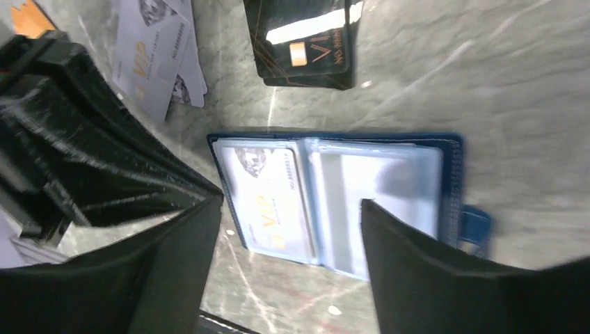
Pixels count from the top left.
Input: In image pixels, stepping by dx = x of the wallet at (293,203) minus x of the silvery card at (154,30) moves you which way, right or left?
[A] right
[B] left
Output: [A]
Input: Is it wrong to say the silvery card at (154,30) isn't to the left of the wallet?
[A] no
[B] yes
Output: [B]
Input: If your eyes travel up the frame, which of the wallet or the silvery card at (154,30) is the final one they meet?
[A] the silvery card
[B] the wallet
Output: [A]
